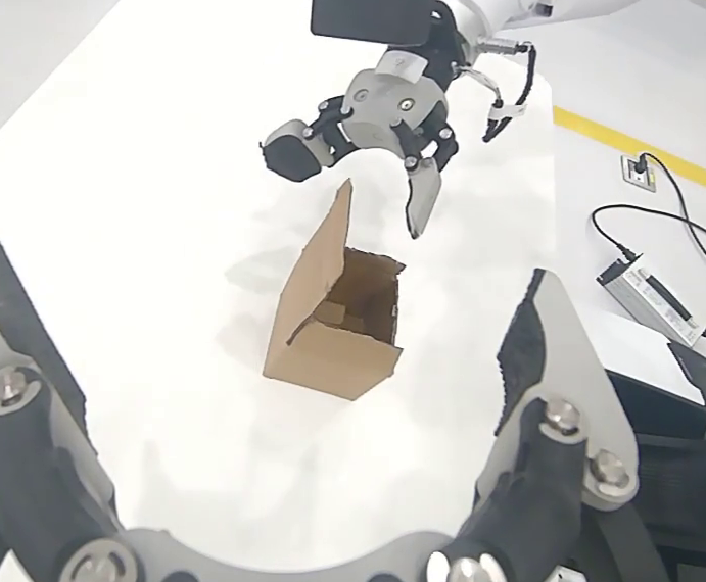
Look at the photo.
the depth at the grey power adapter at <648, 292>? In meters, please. The estimated depth of the grey power adapter at <648, 292> from the camera is 1.39 meters.
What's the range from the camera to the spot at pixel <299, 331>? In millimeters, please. The camera is separated from the spot at pixel <299, 331> by 335 millimeters.
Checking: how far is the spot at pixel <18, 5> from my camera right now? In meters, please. The depth of the spot at pixel <18, 5> is 1.25 meters.
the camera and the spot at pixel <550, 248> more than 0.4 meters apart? Yes
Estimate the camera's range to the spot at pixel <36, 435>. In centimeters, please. The depth of the spot at pixel <36, 435> is 7 centimeters.
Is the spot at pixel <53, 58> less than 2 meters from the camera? Yes
